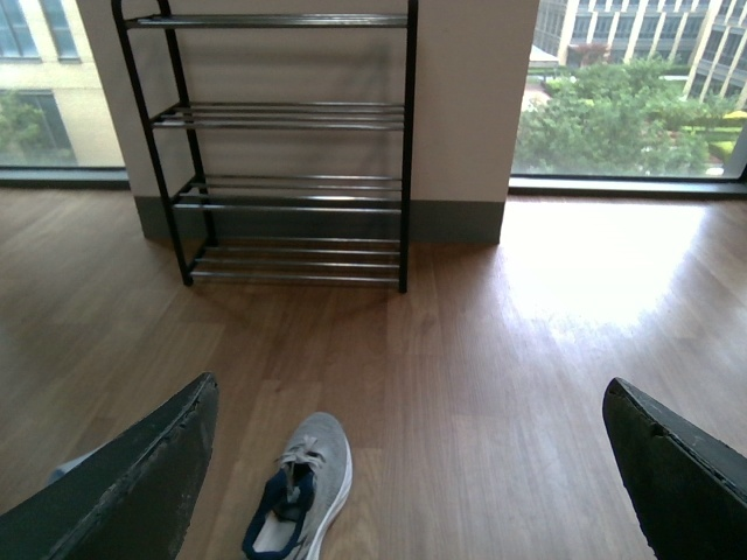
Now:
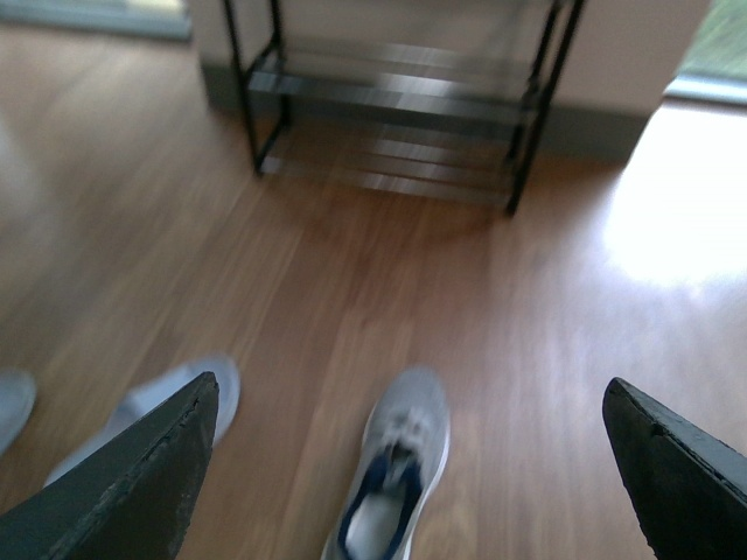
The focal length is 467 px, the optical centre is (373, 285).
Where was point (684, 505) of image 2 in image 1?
on the gripper
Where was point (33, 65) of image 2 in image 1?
out of view
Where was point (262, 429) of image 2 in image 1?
out of view
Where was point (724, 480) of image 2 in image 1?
on the gripper
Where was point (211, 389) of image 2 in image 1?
on the gripper
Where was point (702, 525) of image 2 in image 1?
on the gripper
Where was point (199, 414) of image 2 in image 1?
on the gripper
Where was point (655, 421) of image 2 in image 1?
on the gripper
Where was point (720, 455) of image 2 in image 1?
on the gripper
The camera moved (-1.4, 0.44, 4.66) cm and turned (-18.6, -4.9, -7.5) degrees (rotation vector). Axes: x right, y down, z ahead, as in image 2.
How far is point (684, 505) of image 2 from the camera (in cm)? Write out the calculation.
Match in image 1: it moves with the camera, so can't triangulate
Estimated depth: about 7.6 cm
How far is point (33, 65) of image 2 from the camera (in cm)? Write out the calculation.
Match in image 1: out of view, so can't triangulate
Estimated depth: about 103.2 cm
